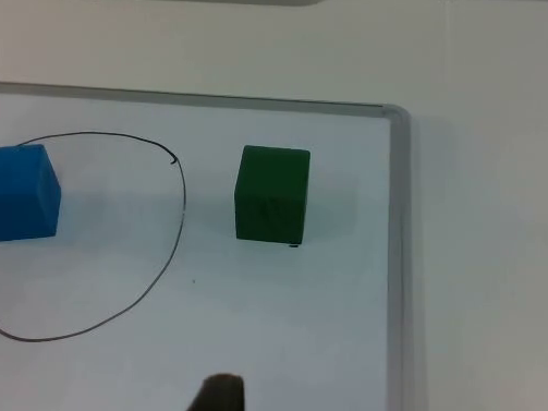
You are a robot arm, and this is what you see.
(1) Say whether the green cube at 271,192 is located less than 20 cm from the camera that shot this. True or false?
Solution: False.
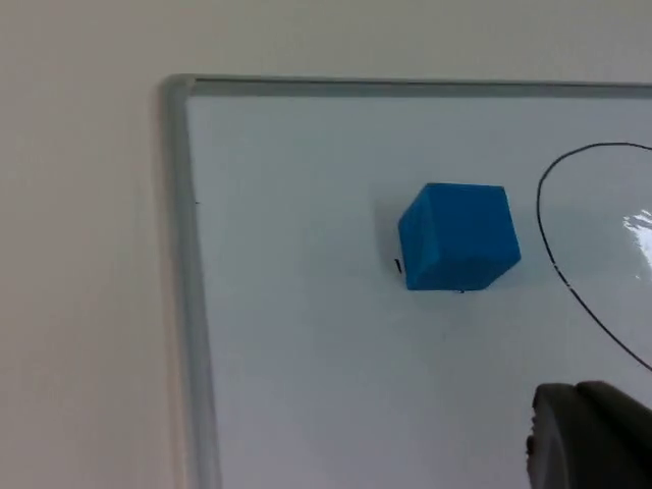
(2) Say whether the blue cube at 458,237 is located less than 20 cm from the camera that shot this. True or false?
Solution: False.
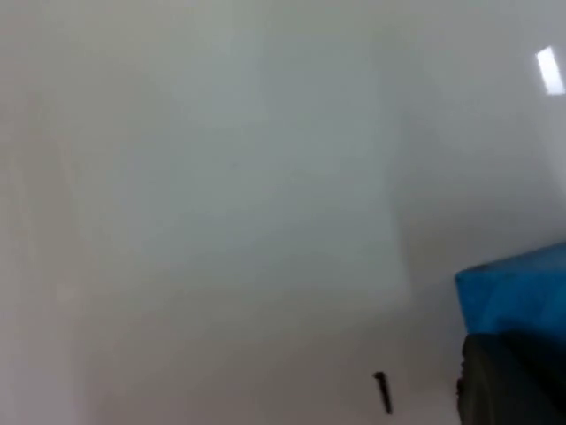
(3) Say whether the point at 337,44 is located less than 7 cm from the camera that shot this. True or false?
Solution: False.
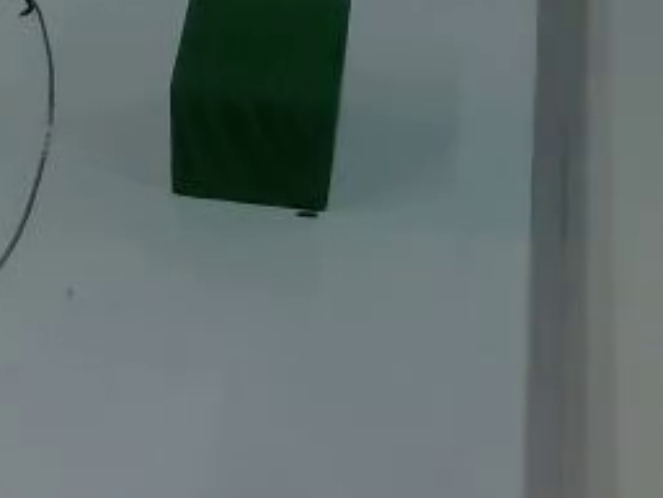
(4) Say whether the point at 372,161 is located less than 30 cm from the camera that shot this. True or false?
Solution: False.
